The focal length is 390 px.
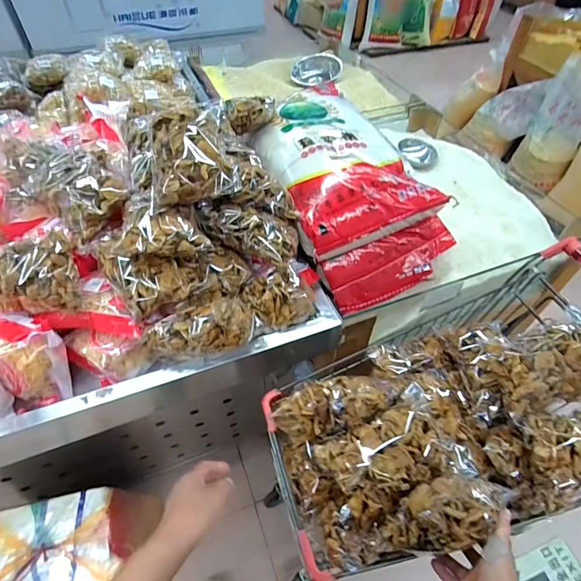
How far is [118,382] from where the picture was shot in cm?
71.8

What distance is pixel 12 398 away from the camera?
0.703 m

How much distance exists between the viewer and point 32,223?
32.61 inches

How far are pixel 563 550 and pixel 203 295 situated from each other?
141.6cm

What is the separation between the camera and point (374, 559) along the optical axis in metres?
0.602

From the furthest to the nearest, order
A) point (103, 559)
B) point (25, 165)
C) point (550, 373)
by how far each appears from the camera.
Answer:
point (103, 559) > point (25, 165) > point (550, 373)

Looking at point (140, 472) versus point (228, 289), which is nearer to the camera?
point (228, 289)

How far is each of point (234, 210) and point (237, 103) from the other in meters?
0.320

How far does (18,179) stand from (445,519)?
3.064 ft

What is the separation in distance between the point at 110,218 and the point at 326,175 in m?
0.439

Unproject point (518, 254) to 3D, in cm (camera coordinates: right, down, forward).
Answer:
(62.3, -9.8, 105.1)

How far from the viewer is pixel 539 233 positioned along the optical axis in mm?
1185

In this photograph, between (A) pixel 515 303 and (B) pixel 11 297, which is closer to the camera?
(B) pixel 11 297

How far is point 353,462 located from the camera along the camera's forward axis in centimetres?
61.6

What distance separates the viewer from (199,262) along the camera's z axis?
0.759m

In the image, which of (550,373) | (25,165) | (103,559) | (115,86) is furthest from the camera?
(115,86)

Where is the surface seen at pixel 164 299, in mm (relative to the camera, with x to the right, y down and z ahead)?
(-226, 16, 689)

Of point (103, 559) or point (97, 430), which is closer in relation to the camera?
point (103, 559)

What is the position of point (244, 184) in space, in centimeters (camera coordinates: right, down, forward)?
(-8.6, -19.5, 71.1)

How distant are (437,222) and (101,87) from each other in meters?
0.976

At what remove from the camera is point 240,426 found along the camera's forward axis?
127.6 cm

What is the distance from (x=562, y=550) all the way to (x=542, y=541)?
0.062 meters

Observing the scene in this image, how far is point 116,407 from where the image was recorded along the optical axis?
1.161 m
